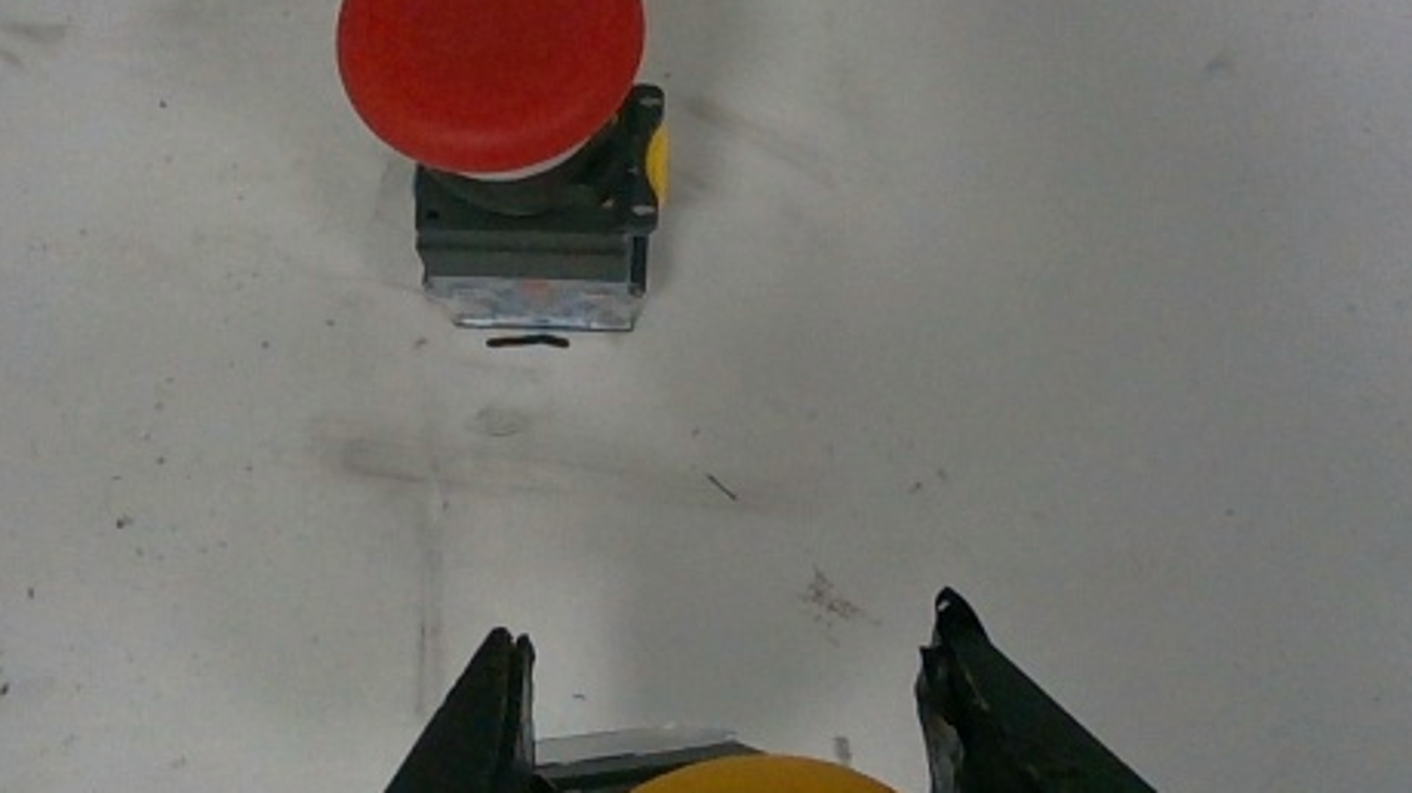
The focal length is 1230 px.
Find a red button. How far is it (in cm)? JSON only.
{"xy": [493, 32], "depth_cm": 15.1}
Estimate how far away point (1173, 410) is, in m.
0.204
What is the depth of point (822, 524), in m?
0.203
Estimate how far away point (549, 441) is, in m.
0.211
